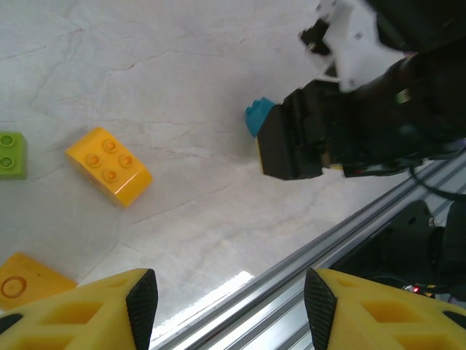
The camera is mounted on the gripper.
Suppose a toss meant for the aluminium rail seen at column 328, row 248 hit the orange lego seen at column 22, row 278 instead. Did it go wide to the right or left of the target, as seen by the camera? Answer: Left.
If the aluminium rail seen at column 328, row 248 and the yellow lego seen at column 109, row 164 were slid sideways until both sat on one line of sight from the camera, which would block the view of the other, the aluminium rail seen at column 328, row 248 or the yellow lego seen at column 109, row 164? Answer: The yellow lego.
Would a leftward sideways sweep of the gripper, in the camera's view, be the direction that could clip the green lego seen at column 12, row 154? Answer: Yes.
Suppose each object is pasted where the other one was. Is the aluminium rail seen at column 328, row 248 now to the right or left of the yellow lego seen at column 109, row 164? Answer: Left.
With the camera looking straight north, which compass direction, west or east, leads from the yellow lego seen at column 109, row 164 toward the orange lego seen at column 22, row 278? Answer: West.
